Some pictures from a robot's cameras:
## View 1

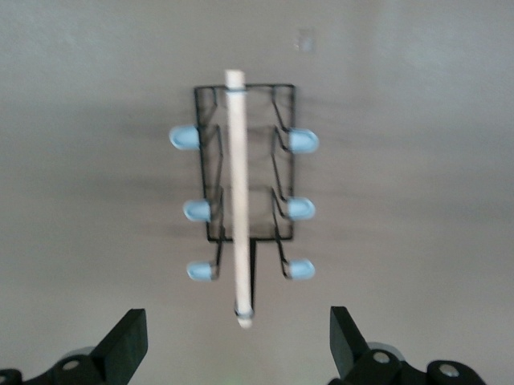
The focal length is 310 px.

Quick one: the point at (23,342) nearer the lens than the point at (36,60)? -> No.
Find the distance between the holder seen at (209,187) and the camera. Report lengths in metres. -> The distance from the camera to the holder seen at (209,187) is 0.456m.
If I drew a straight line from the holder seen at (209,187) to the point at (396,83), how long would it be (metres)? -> Going straight from the holder seen at (209,187) to the point at (396,83) covers 0.290m.
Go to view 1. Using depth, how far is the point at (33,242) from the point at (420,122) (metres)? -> A string stretched from the point at (33,242) to the point at (420,122) would measure 0.607m.
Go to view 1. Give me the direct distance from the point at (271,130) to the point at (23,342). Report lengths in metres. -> The distance separating the point at (271,130) and the point at (23,342) is roughly 0.583m.
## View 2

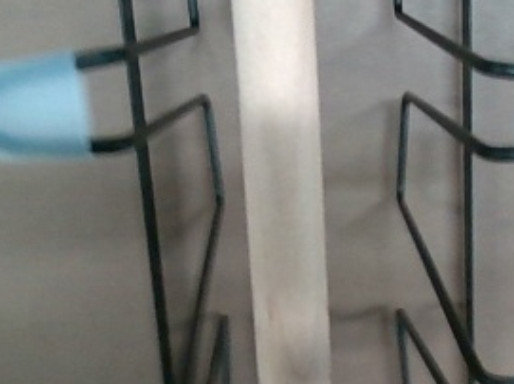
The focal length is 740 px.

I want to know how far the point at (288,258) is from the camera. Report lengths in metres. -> Relative to the camera, the point at (288,258) sits at a depth of 0.127m.
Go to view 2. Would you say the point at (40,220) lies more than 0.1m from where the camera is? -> Yes.
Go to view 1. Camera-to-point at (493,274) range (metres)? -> The depth of the point at (493,274) is 0.505m.
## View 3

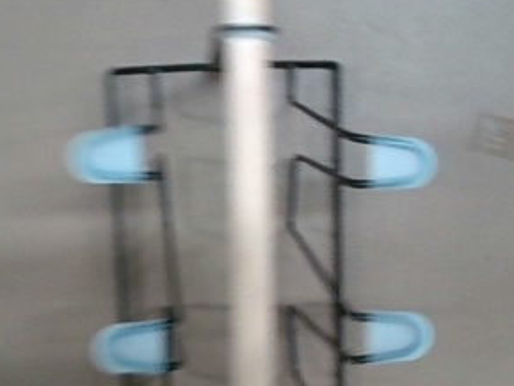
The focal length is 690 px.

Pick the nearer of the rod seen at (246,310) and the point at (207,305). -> Of the rod seen at (246,310) and the point at (207,305), the lower depth value goes to the rod seen at (246,310).
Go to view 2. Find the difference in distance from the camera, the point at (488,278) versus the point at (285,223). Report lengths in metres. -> Along the optical axis, the point at (488,278) is offset behind the point at (285,223) by 0.177m.
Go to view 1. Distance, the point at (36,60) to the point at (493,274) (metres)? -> The distance from the point at (36,60) to the point at (493,274) is 0.743m.
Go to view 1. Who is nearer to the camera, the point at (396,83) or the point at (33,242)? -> Between the point at (396,83) and the point at (33,242), the one closer to the camera is the point at (396,83).
